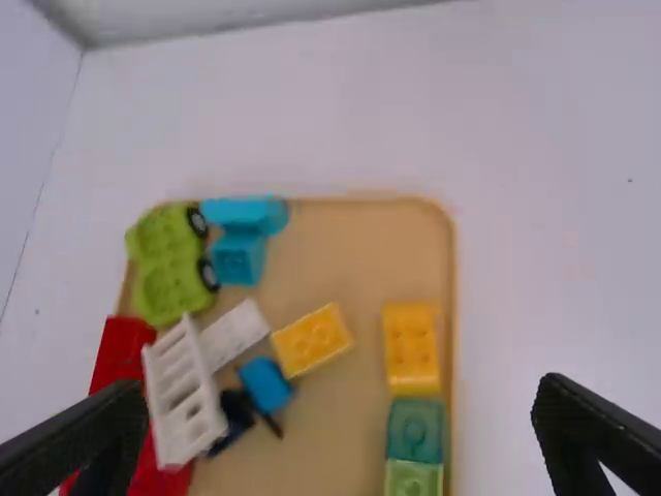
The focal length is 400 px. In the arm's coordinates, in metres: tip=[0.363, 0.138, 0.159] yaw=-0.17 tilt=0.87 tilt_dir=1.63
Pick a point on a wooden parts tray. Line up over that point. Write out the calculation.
Wooden parts tray: at (358, 253)
Going straight down, the gripper lands at: (414, 407)
Offset right in the picture: about -0.035 m
Offset up in the picture: about 0.110 m
Picture right, in the arm's axes = (cos(yaw), sin(yaw)) = (cos(-0.17), sin(-0.17)) = (0.986, -0.169)
Picture up, in the arm's axes = (-sin(yaw), cos(yaw)) = (0.169, 0.986)
Move = offset right * picture right + offset up * picture up = -0.035 * (0.986, -0.169) + 0.110 * (0.169, 0.986) = (-0.016, 0.114) m
Goal = tip + move = (0.363, 0.138) + (-0.016, 0.114) = (0.347, 0.252) m
Length of the move = sqrt((-0.016)^2 + 0.114^2) = 0.115 m
Lined up to begin with (within 0.02 m)? 0.115 >= 0.02, so no
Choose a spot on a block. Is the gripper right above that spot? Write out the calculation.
Block: at (315, 338)
Going straight down, the gripper lands at: (414, 407)
Offset right in the picture: about -0.062 m
Offset up in the picture: about 0.044 m
Picture right, in the arm's axes = (cos(yaw), sin(yaw)) = (cos(-0.17), sin(-0.17)) = (0.986, -0.169)
Picture up, in the arm's axes = (-sin(yaw), cos(yaw)) = (0.169, 0.986)
Move = offset right * picture right + offset up * picture up = -0.062 * (0.986, -0.169) + 0.044 * (0.169, 0.986) = (-0.054, 0.054) m
Goal = tip + move = (0.363, 0.138) + (-0.054, 0.054) = (0.309, 0.192) m
Length of the move = sqrt((-0.054)^2 + 0.054^2) = 0.076 m
Lined up (within 0.02 m)? 0.076 >= 0.02, so no
